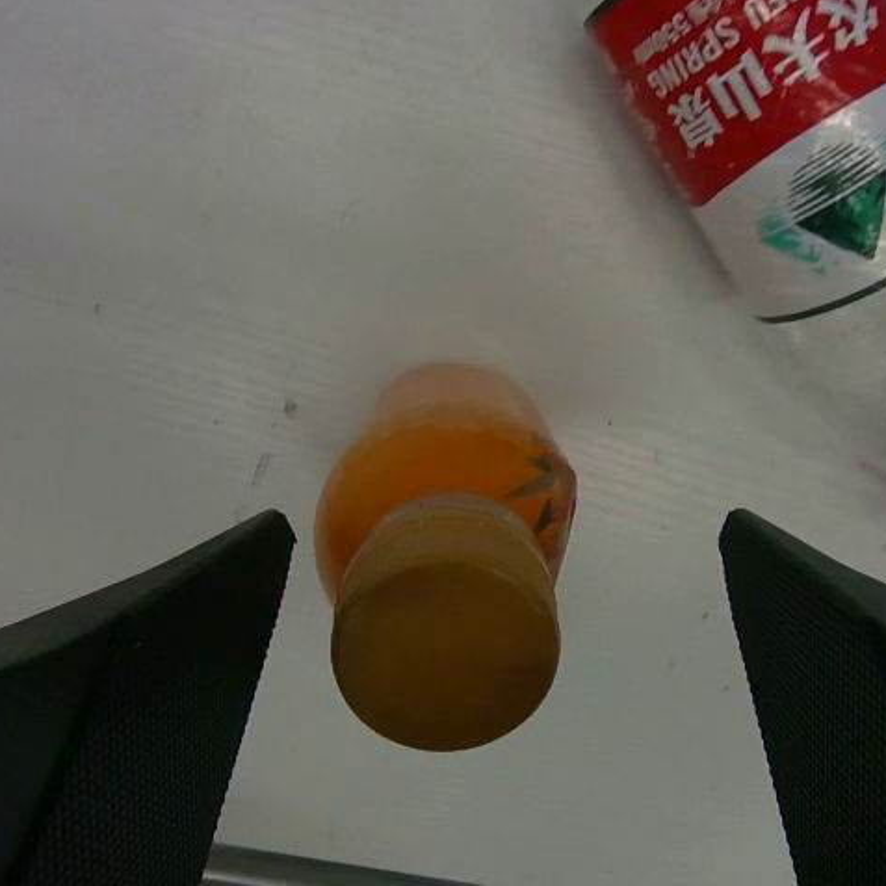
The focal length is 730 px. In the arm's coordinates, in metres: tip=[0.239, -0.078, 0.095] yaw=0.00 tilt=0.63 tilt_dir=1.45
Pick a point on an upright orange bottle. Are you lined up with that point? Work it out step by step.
Upright orange bottle: pixel (446, 589)
Where the gripper would land if it went straight down: (495, 565)
Offset right in the picture ~ -0.010 m
Offset up in the picture ~ 0.008 m, ignoring height (the point only appears below the landing spot because of the viewpoint)
Picture right, in the arm's axes = (cos(yaw), sin(yaw)) = (cos(0.00), sin(0.00)) = (1.000, 0.000)
Picture up, in the arm's axes = (-sin(yaw), cos(yaw)) = (0.000, 1.000)
Move = offset right * picture right + offset up * picture up = -0.010 * (1.000, 0.000) + 0.008 * (0.000, 1.000) = (-0.010, 0.008) m
Goal = tip + move = (0.239, -0.078) + (-0.010, 0.008) = (0.229, -0.070) m
Distance to move = sqrt((-0.010)**2 + 0.008**2) = 0.013 m
Lined up (within 0.02 m)? 0.013 < 0.02, so yes
